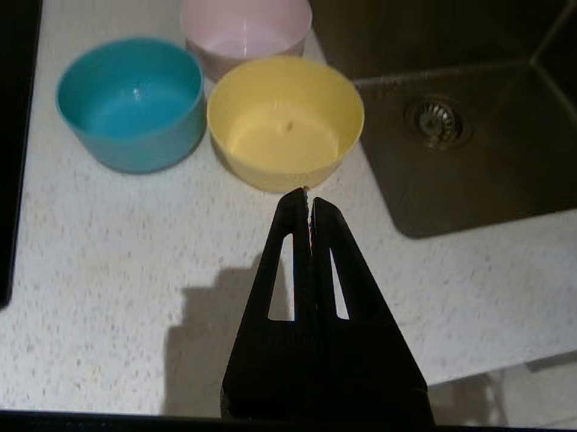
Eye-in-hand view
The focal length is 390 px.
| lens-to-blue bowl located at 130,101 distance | 344 millimetres |
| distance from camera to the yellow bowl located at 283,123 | 349 millimetres |
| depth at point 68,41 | 376 millimetres |
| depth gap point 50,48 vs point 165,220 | 74 millimetres |
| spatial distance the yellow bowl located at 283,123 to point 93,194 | 171 millimetres |
